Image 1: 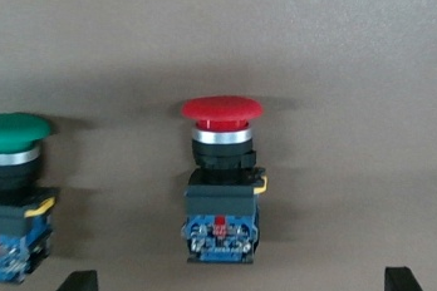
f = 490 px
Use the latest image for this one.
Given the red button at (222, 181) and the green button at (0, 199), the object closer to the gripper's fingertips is the red button.
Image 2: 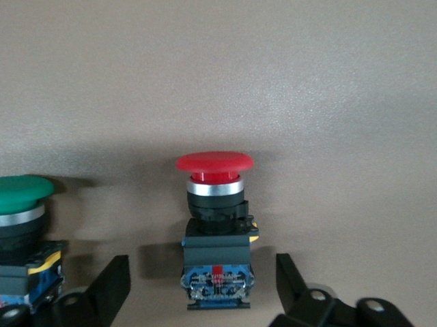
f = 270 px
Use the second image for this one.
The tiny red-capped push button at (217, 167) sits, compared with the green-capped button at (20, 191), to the right in the photo.
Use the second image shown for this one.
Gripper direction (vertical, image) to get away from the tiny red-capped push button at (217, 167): down.
